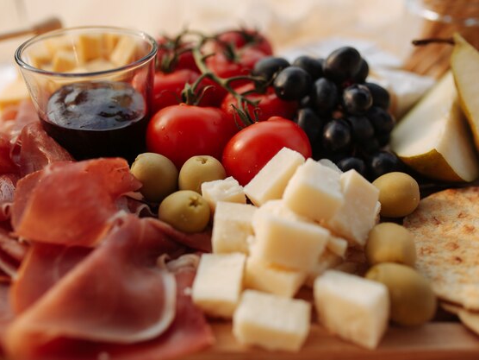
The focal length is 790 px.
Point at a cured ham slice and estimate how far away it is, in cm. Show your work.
Position in the image: (71, 201)
Endpoints: (12, 223), (133, 178)
Apparent size = √((133 - 12)² + (223 - 178)²) = 129 px
Physical size ≈ 5.4 cm
Depth = focal length · physical size / apparent size = 790 · 5.4 / 129 = 33.1 cm
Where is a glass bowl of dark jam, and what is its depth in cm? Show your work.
Position in the image: (92, 87)
Endpoints: (44, 34), (144, 149)
Apparent size = √((144 - 44)² + (149 - 34)²) = 152 px
Physical size ≈ 7.4 cm
Depth = focal length · physical size / apparent size = 790 · 7.4 / 152 = 38.5 cm
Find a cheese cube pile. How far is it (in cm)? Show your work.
Position in the image: (291, 254)
Endpoints: (279, 152), (301, 345)
Apparent size = √((301 - 279)² + (345 - 152)²) = 194 px
Physical size ≈ 7.8 cm
Depth = focal length · physical size / apparent size = 790 · 7.8 / 194 = 31.8 cm
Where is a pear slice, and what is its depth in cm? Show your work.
Position in the image: (437, 136)
Endpoints: (426, 93), (448, 180)
Apparent size = √((448 - 426)² + (180 - 93)²) = 90 px
Physical size ≈ 4.5 cm
Depth = focal length · physical size / apparent size = 790 · 4.5 / 90 = 39.5 cm
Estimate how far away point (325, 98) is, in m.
0.395
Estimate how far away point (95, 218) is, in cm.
32.8
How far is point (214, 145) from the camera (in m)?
0.387
